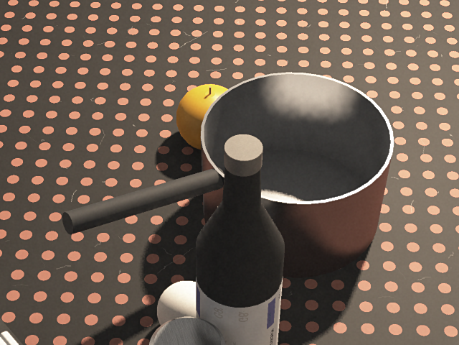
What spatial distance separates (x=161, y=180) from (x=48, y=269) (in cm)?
17.6

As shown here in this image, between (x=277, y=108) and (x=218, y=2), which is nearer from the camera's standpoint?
(x=277, y=108)

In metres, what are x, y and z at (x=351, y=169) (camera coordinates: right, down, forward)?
(0.139, -0.004, 1.269)

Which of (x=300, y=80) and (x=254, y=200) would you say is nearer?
(x=254, y=200)

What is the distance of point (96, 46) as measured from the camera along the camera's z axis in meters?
1.429

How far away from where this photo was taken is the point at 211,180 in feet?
3.607

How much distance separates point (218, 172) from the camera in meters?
1.105

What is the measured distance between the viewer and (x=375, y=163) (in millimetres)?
1214

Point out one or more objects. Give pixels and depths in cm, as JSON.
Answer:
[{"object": "bottle", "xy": [241, 254], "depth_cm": 90.6}]

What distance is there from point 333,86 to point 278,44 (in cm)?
24.1

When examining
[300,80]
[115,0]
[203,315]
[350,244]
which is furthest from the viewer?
[115,0]

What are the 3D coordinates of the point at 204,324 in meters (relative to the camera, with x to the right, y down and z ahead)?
(-0.022, 0.132, 0.962)

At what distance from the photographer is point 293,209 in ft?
3.553

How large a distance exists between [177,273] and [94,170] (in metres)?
0.182

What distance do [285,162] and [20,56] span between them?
383mm

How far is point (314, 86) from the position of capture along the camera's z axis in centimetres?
122.4

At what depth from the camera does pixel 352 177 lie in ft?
4.138

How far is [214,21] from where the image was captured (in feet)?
4.824
